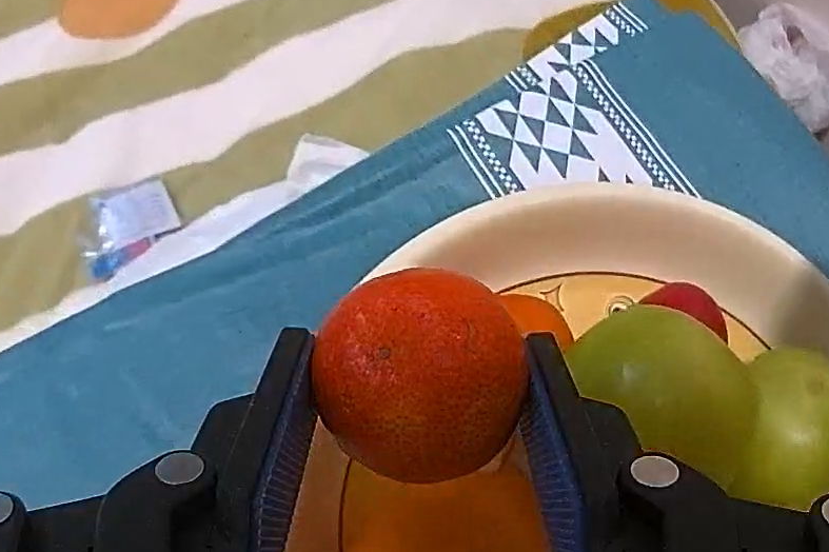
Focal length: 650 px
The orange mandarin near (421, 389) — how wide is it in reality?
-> 4 centimeters.
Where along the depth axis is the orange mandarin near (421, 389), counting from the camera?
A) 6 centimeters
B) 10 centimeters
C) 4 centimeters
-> B) 10 centimeters
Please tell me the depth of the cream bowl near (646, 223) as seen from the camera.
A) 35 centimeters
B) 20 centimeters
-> B) 20 centimeters
